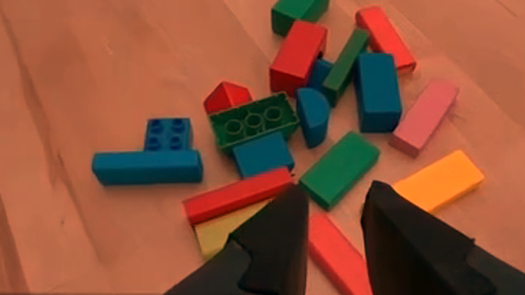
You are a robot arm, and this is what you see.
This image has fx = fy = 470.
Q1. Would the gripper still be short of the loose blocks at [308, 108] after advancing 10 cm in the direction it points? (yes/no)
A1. yes

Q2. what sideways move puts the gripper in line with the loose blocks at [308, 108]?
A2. left 0.2 cm

